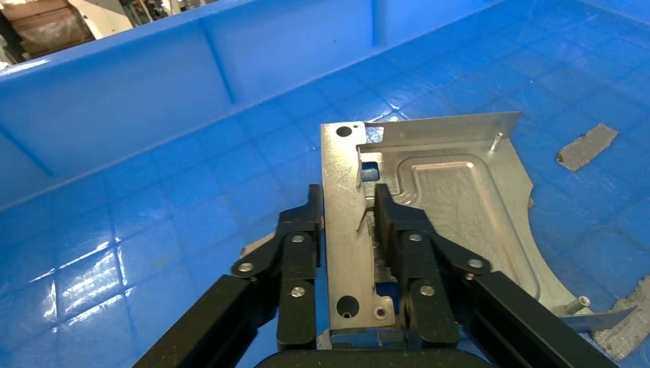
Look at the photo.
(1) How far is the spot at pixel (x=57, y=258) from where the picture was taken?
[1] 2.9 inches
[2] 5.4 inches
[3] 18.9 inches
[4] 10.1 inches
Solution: [4]
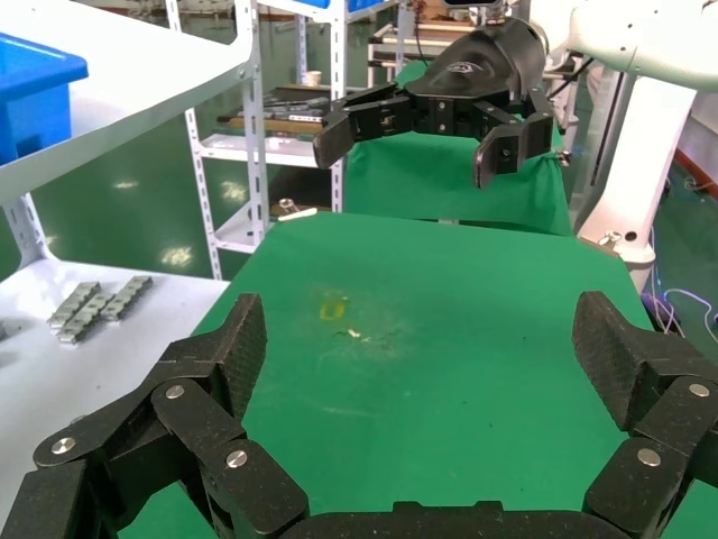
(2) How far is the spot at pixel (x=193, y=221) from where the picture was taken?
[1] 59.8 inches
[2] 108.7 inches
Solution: [2]
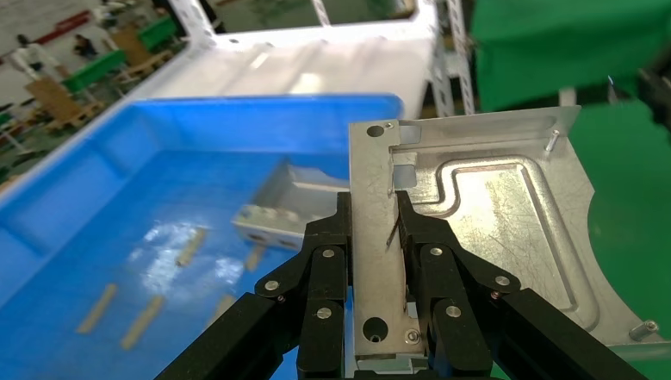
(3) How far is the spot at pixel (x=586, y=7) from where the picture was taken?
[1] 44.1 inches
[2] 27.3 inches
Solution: [1]
